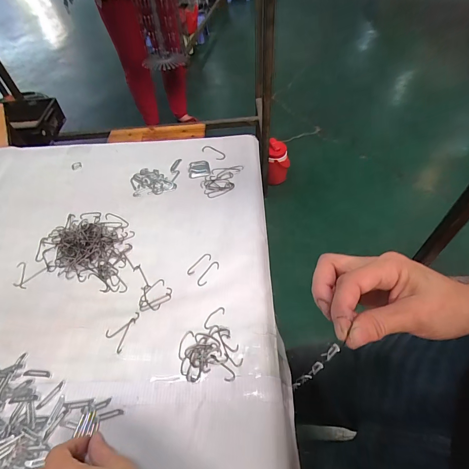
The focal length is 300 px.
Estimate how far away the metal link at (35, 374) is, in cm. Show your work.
Edges: (23, 372), (51, 374)
Physical size ≈ 3.2 cm
Apparent size = √((51 - 23)² + (374 - 372)²) = 28 px
Distance = focal length × physical size / apparent size = 300 × 3.2 / 28 = 34.3 cm
